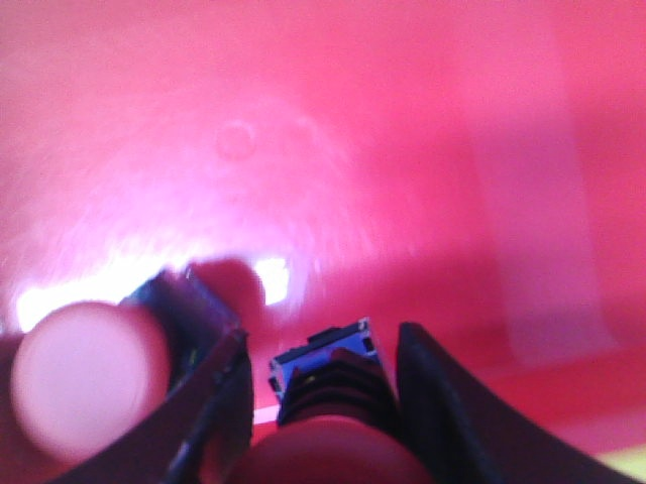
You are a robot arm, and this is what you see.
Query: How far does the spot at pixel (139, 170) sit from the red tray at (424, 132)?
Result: My estimate is 0.112 metres.
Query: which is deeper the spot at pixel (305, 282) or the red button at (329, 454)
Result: Probably the spot at pixel (305, 282).
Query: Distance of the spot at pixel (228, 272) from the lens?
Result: 0.195 metres.
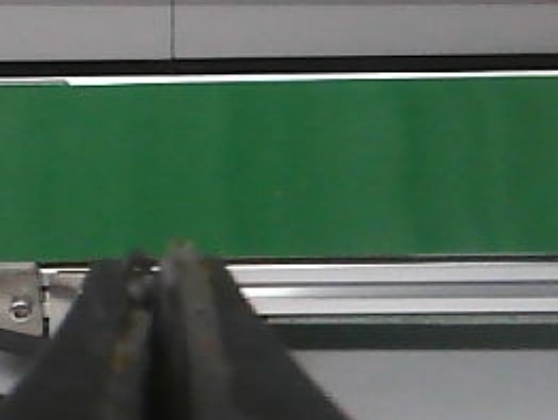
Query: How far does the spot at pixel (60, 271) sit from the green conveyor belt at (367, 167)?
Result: My estimate is 0.133 metres.
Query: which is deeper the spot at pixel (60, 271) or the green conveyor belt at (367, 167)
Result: Probably the green conveyor belt at (367, 167).
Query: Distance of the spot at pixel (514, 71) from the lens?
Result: 0.697 metres.
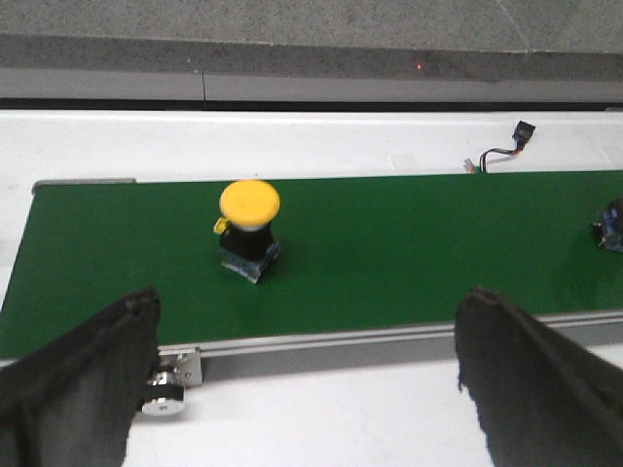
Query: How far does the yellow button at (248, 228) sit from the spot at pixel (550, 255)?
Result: My estimate is 0.257 metres.
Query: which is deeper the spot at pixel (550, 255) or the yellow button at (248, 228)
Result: Probably the spot at pixel (550, 255).
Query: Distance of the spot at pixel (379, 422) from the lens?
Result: 0.366 metres.
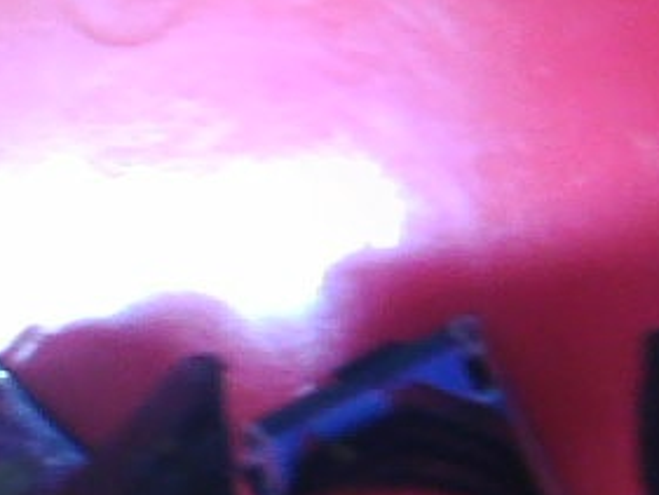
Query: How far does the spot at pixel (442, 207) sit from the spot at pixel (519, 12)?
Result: My estimate is 0.027 metres.
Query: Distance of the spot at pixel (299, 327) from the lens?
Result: 0.155 metres.
